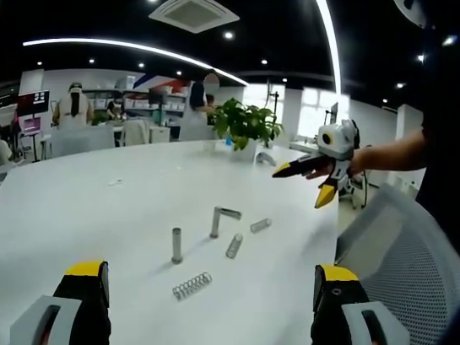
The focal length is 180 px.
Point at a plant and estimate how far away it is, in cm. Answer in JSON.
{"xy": [239, 121], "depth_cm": 86.5}
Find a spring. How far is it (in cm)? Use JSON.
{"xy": [194, 285], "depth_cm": 20.0}
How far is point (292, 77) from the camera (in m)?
4.182
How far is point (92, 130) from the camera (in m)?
0.961
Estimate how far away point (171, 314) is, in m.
0.157
